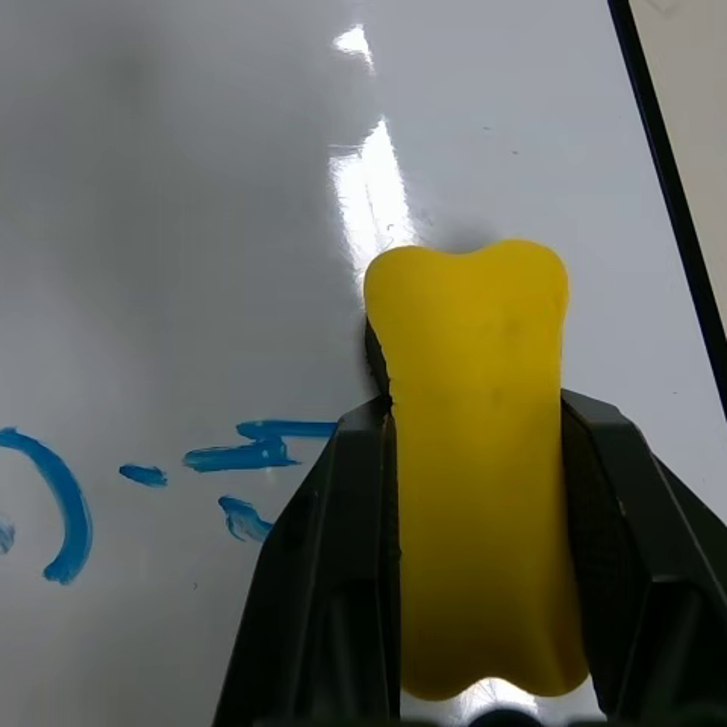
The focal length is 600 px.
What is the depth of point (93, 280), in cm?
10.2
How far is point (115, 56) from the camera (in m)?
0.11
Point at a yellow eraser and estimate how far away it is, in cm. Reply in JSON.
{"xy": [468, 324], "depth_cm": 8.7}
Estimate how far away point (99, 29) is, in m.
0.11
